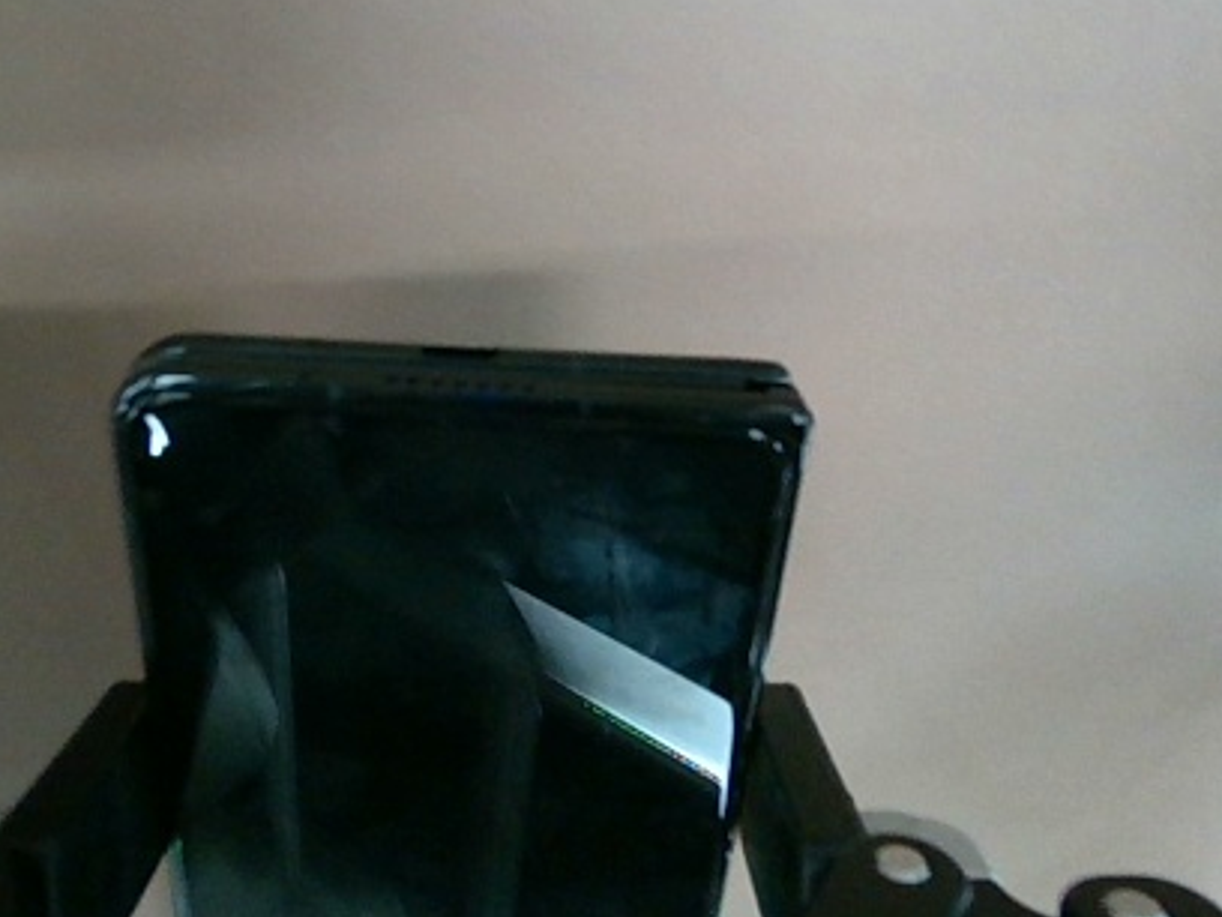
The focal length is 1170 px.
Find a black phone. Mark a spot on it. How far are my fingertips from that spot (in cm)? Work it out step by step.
Where the fingertips would meet: pixel (454, 727), depth ≈ 16.4 cm
Black phone: pixel (462, 588), depth ≈ 12.4 cm
Forward = object depth - fingertip depth = 12.4 - 16.4 = -4.0 cm
Right of the fingertips ≈ 0.3 cm
Down from the fingertips ≈ -3.0 cm
Distance = √(forward² + right² + down²) = √((-4.0)² + 0.3² + (-3.0)²) = 5.0 cm
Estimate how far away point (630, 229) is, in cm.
19.0
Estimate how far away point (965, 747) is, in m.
0.304
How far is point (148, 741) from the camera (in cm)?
14.3
